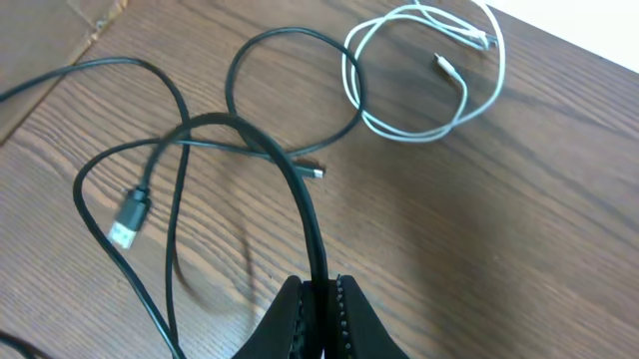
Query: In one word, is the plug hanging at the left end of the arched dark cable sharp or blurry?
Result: Blurry
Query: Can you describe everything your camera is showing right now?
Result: I see a brown wooden surface with dark cables looping across its left side, some ending in small metal plugs. A coiled white cable lies near the top. A black object, likely part of my gripper, pokes up from the bottom edge with a dark cable running up from it.
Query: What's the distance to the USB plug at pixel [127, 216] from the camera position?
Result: 10.6 inches
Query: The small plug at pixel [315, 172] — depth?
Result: 10.9 inches
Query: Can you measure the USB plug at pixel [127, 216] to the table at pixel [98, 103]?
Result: 4.7 inches
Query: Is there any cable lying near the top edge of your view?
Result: Yes, a coiled white one.
